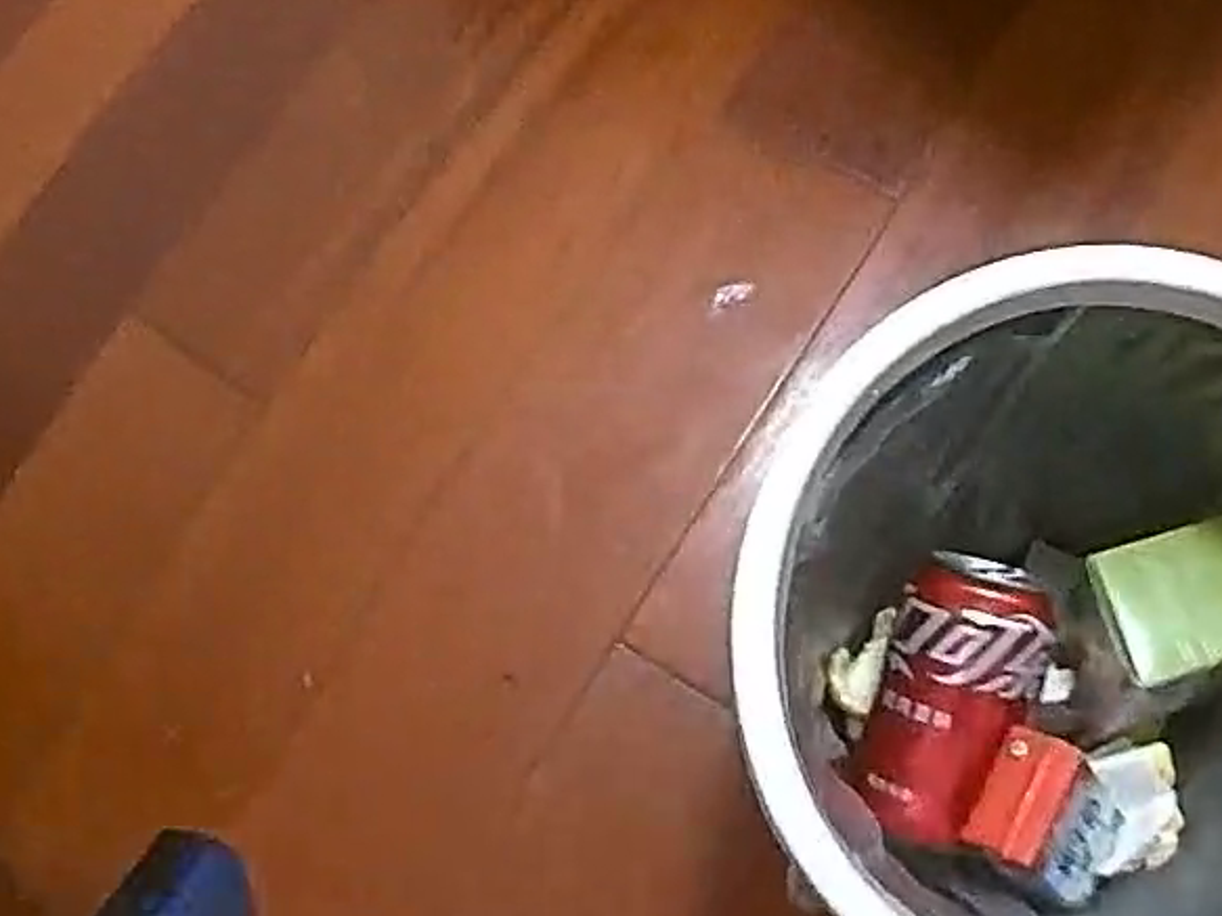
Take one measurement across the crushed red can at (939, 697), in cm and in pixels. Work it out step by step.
True span ≈ 5.1 cm
Opposite edges: (883, 679), (1010, 721)
Span in pixels = sqrt((1010 - 883)^2 + (721 - 679)^2) = 134 px
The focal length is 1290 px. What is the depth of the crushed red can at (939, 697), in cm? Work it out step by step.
Distance from the camera = focal length * true span / span in pixels = 1290 * 5.1 / 134 = 49.1 cm
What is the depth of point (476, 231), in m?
0.706
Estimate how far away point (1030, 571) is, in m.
0.535
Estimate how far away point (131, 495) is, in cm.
66.3
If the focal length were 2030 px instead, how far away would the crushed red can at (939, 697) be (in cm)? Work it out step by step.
Distance from the camera = focal length * true span / span in pixels = 2030 * 5.1 / 134 = 77.3 cm
